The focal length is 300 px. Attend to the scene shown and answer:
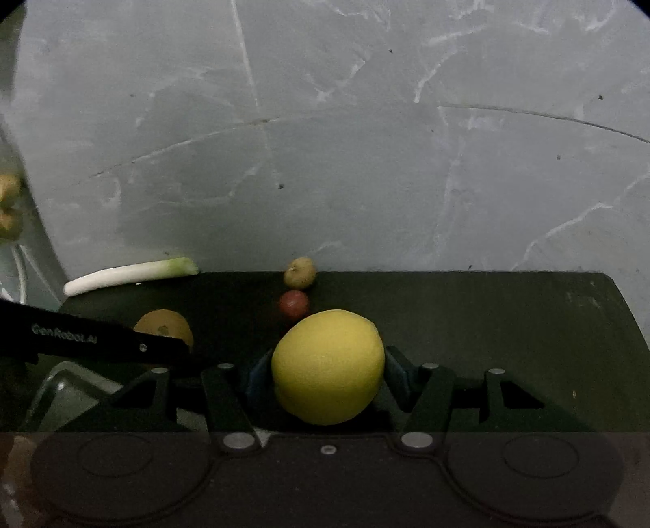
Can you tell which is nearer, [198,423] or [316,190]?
[198,423]

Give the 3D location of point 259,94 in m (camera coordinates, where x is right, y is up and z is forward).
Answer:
(-0.051, 0.134, 0.185)

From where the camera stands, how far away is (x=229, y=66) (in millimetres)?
172

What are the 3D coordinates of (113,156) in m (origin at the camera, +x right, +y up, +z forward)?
(-0.222, 0.125, 0.232)

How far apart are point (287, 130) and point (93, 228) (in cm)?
30.1

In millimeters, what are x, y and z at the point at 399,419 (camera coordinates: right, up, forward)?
(42, -83, 162)

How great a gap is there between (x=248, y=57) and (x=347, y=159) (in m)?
0.109

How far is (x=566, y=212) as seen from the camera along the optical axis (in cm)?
19.6

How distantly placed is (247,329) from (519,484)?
22.6cm

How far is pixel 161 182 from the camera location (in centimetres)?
24.8

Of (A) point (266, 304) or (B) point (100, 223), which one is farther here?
(B) point (100, 223)

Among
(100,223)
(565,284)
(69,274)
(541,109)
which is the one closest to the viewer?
(541,109)

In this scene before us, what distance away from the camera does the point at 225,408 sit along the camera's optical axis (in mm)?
69

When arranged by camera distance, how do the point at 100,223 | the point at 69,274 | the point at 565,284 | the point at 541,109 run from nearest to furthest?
1. the point at 541,109
2. the point at 565,284
3. the point at 100,223
4. the point at 69,274

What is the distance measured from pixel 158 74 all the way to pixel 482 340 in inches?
12.86

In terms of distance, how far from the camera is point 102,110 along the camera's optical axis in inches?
7.76

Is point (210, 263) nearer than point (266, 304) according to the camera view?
No

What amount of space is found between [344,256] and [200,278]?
156mm

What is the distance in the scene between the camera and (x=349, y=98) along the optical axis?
0.181 m

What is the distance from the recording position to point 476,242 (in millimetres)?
236

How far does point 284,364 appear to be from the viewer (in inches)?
4.92

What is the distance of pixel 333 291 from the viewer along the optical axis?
0.256 meters

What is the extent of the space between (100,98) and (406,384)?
13.33 inches
